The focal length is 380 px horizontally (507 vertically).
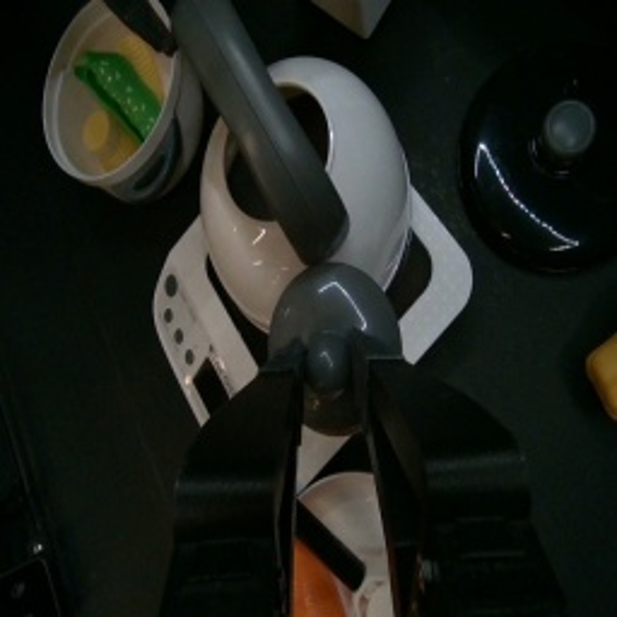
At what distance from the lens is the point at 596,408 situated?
0.24 meters

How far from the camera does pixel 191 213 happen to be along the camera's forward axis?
34.0 centimetres

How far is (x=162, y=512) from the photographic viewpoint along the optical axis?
0.30m
